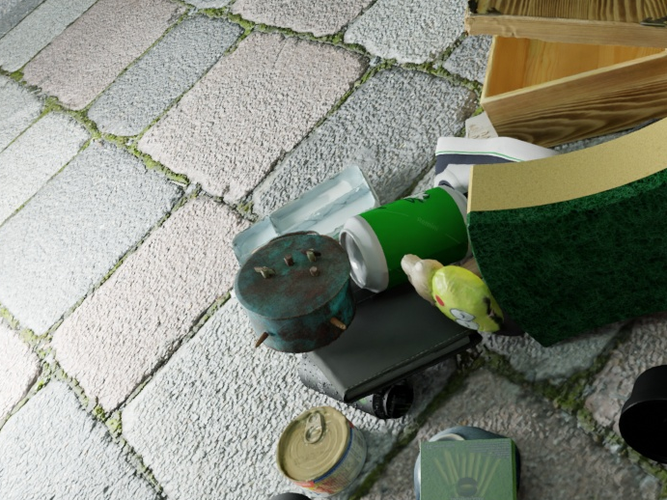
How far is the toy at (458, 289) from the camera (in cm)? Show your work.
Endpoints: (405, 255), (500, 330)
True size ≈ 12.0 cm
Size in the image = √((500 − 405)² + (330 − 255)²) = 121 px
Focal length ≈ 890 px
Depth = focal length × true size ÷ size in the image = 890 × 12.0 ÷ 121 = 88.3 cm
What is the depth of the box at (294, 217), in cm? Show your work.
Endpoints: (239, 264), (369, 184)
True size ≈ 19.3 cm
Size in the image = √((369 − 239)² + (264 − 184)²) = 153 px
Depth = focal length × true size ÷ size in the image = 890 × 19.3 ÷ 153 = 112.3 cm
